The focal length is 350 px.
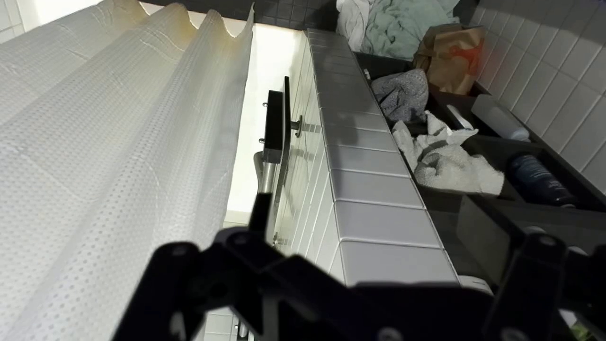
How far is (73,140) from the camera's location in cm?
53.9

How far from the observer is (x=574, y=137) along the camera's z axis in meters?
0.779

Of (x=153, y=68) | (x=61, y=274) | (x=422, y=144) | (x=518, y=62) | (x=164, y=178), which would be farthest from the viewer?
(x=518, y=62)

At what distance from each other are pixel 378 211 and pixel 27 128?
0.511 meters

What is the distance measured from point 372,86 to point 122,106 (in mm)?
646

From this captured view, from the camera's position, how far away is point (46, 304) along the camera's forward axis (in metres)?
0.331

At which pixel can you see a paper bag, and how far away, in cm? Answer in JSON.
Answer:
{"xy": [455, 57], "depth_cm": 103.9}

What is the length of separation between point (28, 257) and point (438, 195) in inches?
22.90

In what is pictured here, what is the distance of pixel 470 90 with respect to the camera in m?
1.097

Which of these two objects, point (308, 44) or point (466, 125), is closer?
point (466, 125)

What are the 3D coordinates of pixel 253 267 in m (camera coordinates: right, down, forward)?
(-0.015, 0.028, 0.100)

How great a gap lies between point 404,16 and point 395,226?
0.962 meters

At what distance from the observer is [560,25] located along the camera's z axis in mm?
858

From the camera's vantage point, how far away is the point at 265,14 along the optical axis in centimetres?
121.7

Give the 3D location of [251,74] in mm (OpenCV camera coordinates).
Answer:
(-202, -373, 1342)

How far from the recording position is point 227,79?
35.95 inches

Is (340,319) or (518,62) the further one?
(518,62)

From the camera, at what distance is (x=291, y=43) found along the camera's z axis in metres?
1.276

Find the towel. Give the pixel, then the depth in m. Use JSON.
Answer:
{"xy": [457, 166], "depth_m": 0.657}
